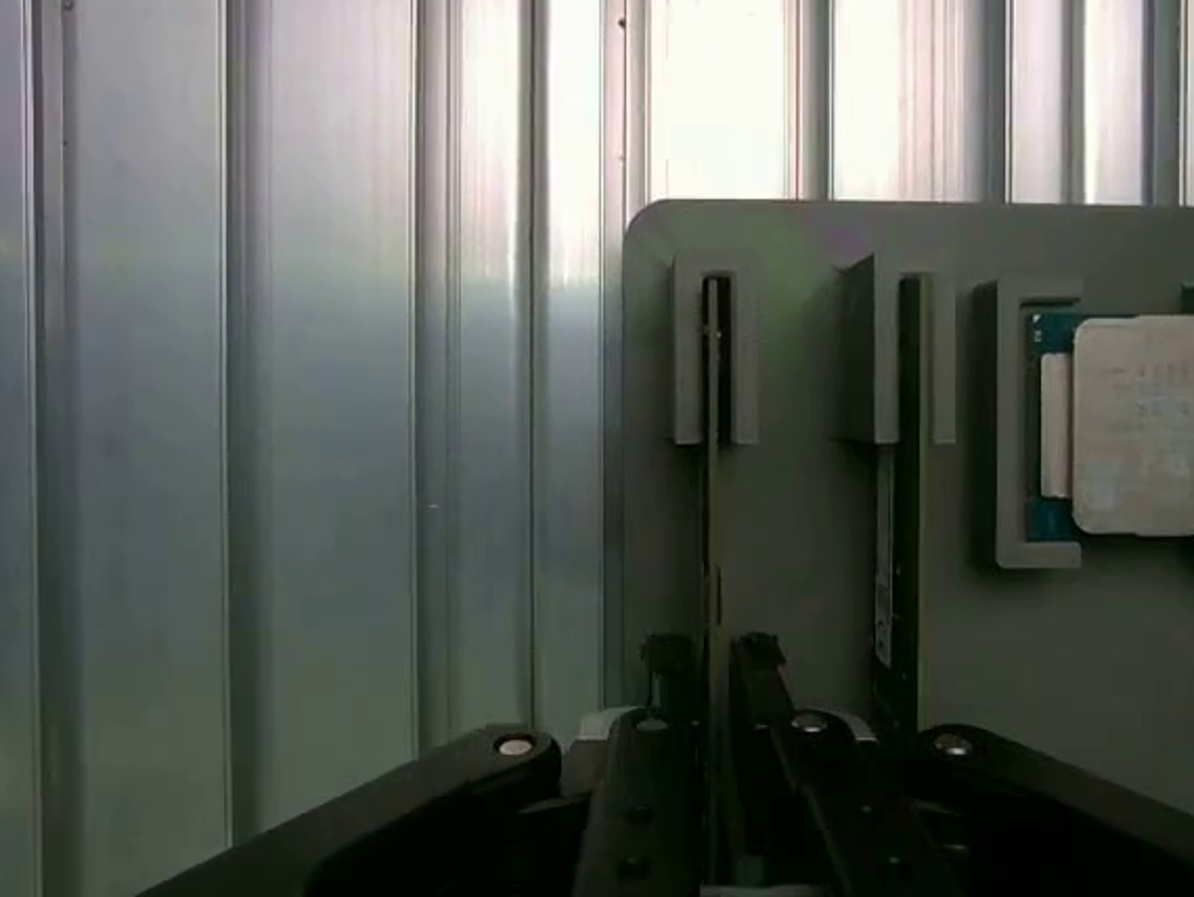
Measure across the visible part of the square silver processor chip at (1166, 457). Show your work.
Real size ≈ 4.3 cm
Edges: (1166, 317), (1166, 535)
Size in the image = 535 - 317 = 218 px
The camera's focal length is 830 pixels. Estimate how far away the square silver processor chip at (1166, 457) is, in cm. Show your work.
Distance = focal length × real size / size in the image = 830 × 4.3 / 218 = 16.4 cm
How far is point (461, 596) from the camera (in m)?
0.18
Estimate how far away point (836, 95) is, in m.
0.18
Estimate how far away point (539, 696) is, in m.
0.18
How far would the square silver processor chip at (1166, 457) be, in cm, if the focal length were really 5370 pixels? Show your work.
Distance = focal length × real size / size in the image = 5370 × 4.3 / 218 = 105.9 cm
